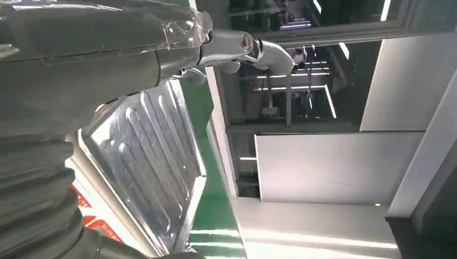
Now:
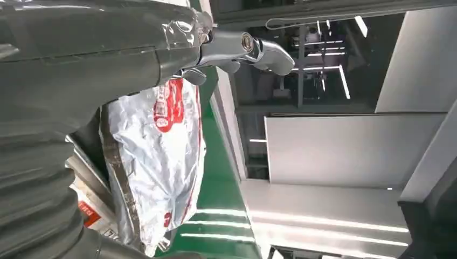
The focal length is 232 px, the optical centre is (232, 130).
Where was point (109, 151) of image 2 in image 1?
moved
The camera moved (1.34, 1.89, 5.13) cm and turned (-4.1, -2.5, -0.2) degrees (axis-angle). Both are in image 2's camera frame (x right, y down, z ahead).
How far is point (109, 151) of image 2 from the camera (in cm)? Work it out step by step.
In image 1: it moved, so can't triangulate
Depth by eye ≈ 23.1 cm
